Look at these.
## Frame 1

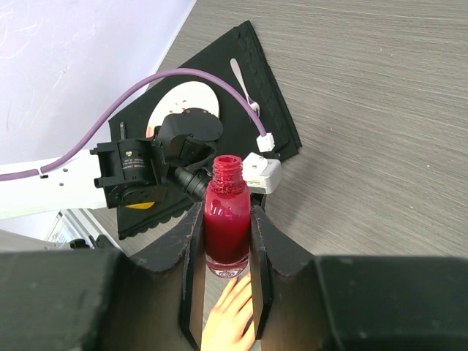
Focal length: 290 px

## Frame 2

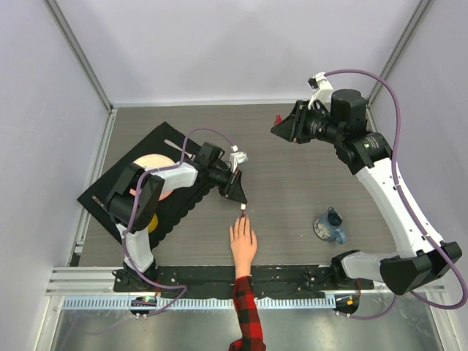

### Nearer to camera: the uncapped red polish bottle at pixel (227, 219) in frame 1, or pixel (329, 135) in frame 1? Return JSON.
{"estimate": "uncapped red polish bottle at pixel (227, 219) in frame 1"}

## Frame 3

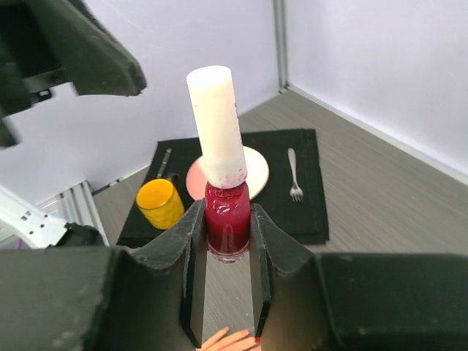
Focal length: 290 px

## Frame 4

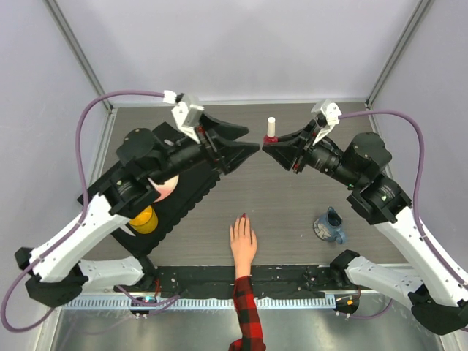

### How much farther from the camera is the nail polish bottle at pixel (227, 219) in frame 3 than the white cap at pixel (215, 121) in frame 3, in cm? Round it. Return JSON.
{"estimate_cm": 2}

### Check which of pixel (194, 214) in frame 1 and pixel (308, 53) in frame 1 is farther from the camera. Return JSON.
{"estimate": "pixel (308, 53) in frame 1"}

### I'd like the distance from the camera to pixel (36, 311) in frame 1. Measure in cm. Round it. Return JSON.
{"estimate_cm": 3}

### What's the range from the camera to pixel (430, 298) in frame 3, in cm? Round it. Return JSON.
{"estimate_cm": 3}

